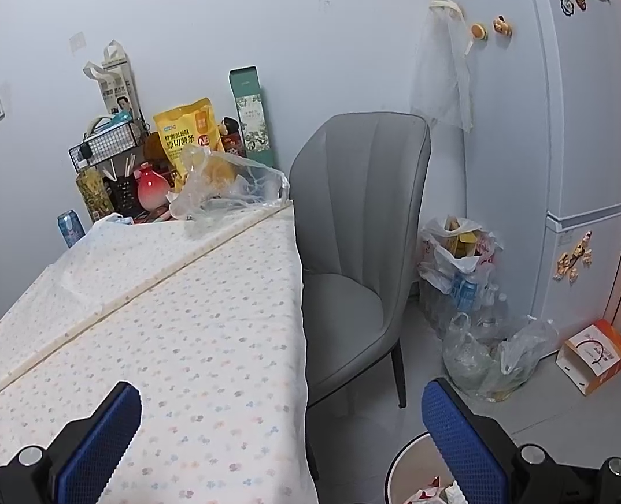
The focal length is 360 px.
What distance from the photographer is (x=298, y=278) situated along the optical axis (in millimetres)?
539

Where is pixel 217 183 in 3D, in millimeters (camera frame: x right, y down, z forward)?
(-210, -159, 786)

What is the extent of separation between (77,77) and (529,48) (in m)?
1.47

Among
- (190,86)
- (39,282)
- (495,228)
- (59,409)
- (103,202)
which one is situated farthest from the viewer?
(495,228)

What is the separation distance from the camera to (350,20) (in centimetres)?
104.2

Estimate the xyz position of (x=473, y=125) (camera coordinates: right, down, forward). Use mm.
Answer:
(590, -460, 1126)

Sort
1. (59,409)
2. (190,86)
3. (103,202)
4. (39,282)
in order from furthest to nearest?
(190,86) → (103,202) → (39,282) → (59,409)

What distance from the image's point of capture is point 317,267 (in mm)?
1090

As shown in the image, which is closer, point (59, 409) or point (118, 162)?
point (59, 409)

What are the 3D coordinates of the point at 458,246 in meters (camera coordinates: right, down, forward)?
(0.561, -0.027, 1.264)

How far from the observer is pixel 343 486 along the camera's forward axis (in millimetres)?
869

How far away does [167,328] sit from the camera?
462mm

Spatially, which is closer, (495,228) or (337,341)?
(337,341)

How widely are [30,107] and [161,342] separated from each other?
1.28 metres

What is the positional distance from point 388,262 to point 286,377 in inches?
20.10

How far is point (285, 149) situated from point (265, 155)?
3.79 inches

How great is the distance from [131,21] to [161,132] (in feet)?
1.64

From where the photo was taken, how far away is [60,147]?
110.0cm

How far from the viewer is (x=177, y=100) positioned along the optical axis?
1.10 m

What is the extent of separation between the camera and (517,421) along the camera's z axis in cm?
91.6

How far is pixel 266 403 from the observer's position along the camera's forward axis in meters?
0.33

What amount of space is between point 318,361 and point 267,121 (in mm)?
826

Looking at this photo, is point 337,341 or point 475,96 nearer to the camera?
point 337,341
